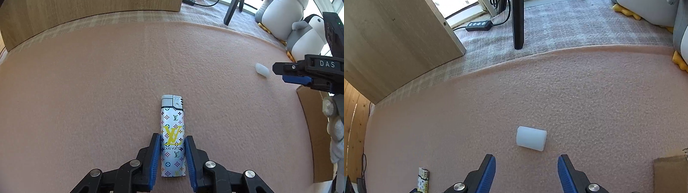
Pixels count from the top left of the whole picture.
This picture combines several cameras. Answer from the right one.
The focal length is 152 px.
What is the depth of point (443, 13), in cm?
29.3
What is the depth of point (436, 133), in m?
0.215
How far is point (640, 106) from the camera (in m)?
0.137
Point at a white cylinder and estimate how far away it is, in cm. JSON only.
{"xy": [531, 138], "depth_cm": 15.5}
